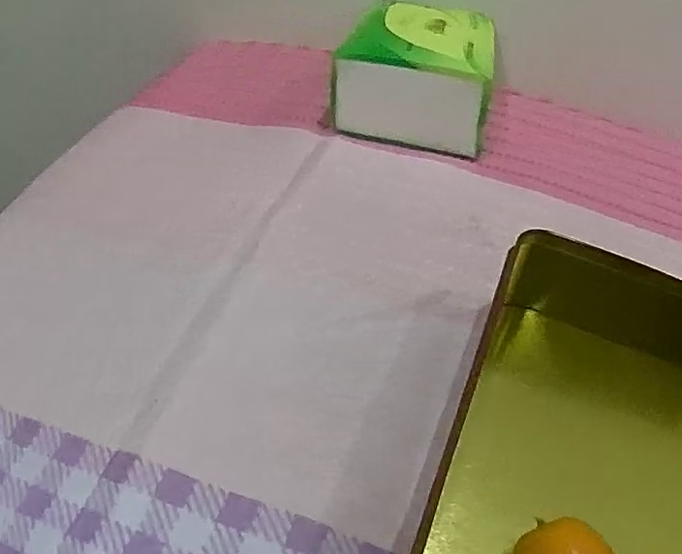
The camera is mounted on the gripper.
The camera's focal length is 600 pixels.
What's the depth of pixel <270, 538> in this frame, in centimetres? about 19 centimetres
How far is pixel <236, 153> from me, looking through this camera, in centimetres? about 37 centimetres
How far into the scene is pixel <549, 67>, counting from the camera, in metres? about 0.44 metres
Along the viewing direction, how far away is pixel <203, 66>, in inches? about 19 inches
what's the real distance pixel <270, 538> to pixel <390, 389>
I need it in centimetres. about 8 centimetres
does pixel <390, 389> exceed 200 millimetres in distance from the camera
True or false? true
